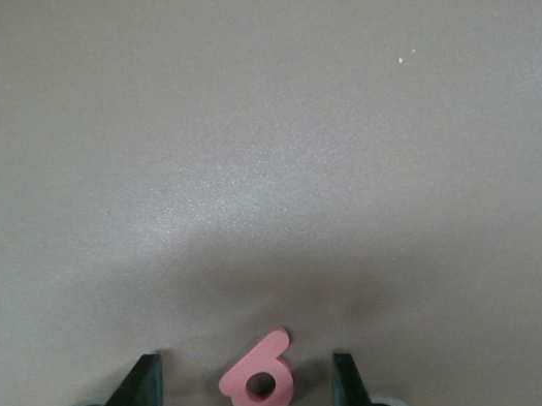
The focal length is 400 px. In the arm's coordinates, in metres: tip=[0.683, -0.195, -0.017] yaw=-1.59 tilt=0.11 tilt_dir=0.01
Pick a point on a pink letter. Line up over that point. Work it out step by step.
Pink letter: at (259, 381)
Where the gripper would land: (246, 370)
Gap right in the picture ~ 0.006 m
Gap up in the picture ~ -0.002 m
Picture right, in the arm's axes = (cos(yaw), sin(yaw)) = (cos(-1.59), sin(-1.59)) = (-0.019, -1.000)
Picture up, in the arm's axes = (-sin(yaw), cos(yaw)) = (1.000, -0.019)
Move = gap right * picture right + gap up * picture up = 0.006 * (-0.019, -1.000) + (-0.002) * (1.000, -0.019) = (-0.002, -0.006) m
Target = tip + move = (0.683, -0.195) + (-0.002, -0.006) = (0.681, -0.201) m
Length of the move = sqrt((-0.002)**2 + (-0.006)**2) = 0.006 m
Lined up before the move (within 0.02 m)? 0.006 < 0.02, so yes
